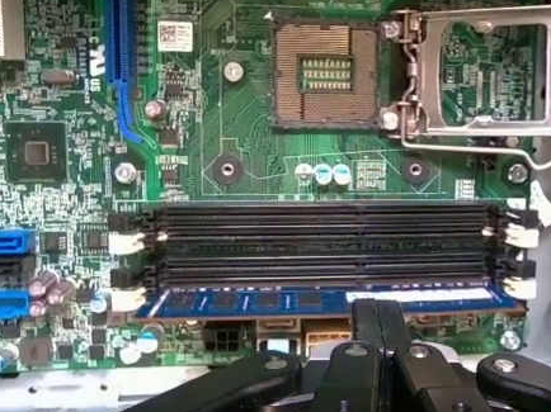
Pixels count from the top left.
Edge to edge, the processor socket spans 4.0 cm.
The vector from the processor socket at (321, 74) to the ram at (263, 301) has a length of 8.9 cm.
